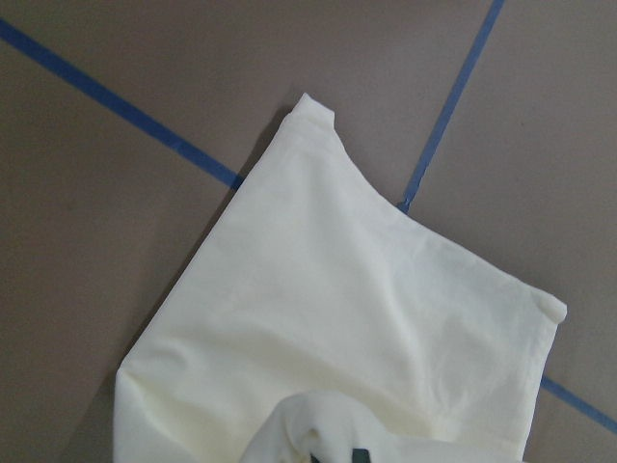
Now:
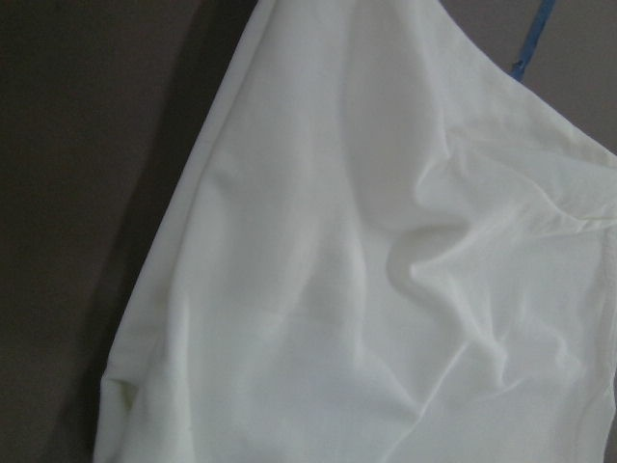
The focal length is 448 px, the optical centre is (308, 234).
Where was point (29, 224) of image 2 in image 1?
[33, 332]
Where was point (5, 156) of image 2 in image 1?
[22, 289]
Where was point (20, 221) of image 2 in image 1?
[28, 330]
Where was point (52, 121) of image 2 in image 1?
[53, 265]
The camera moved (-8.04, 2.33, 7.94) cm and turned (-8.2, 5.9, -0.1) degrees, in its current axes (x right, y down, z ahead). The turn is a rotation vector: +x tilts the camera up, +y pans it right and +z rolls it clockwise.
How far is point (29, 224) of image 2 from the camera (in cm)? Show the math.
In image 1: (33, 332)
Lens distortion: small
Without the rotation = (33, 332) rotated by (8.2, -5.9, 0.1) degrees = (-28, 270)
Shift in x = -28 − 29 = -57 px
Pixels from centre = -28 − 308 = -336 px
Depth = (focal length × move right − pixels from centre × move ahead) ÷ shift = (448 × (-8.04) − (-336) × 7.94) ÷ (-57) = (-3601.92 − (-2667.84)) ÷ (-57) = -934.08 ÷ (-57) = 16.4 cm
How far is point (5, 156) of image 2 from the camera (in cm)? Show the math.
In image 1: (22, 289)
Lens distortion: small
Without the rotation = (22, 289) rotated by (8.2, -5.9, 0.1) degrees = (-45, 226)
Shift in y = 226 − 156 = 70 px
Pixels from centre = 226 − 234 = -8 px
Depth = (focal length × move down − pixels from centre × move ahead) ÷ shift = (448 × 2.33 − (-8) × 7.94) ÷ 70 = (1043.84 − (-63.52)) ÷ 70 = 1107.36 ÷ 70 = 15.8 cm
